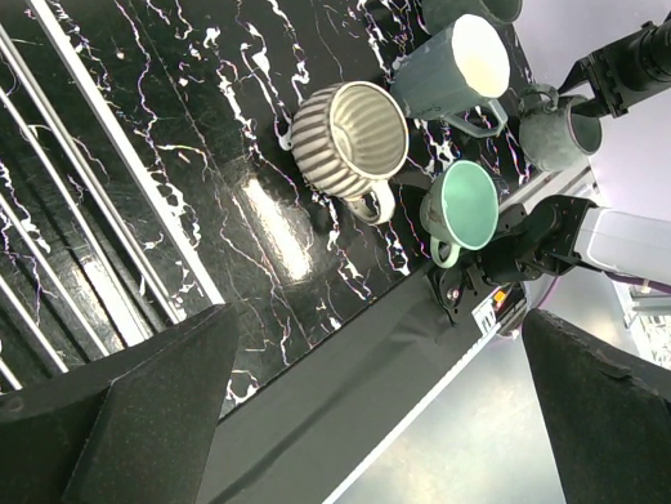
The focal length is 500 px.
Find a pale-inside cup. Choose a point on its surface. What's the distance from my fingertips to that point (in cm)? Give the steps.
Where the fingertips would meet: pixel (380, 316), depth ~ 14.9 cm
Pale-inside cup: pixel (481, 56), depth ~ 49.1 cm
Ahead = object depth - fingertip depth = 49.1 - 14.9 = 34.2 cm
Right of the fingertips ~ 9.4 cm
Down from the fingertips ~ -21.1 cm
Straight-line distance = sqrt(ahead**2 + right**2 + down**2) = sqrt(34.2**2 + 9.4**2 + (-21.1)**2) = 41.3 cm
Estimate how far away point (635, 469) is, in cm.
8.4
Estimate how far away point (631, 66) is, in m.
0.533
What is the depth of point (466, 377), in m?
0.586
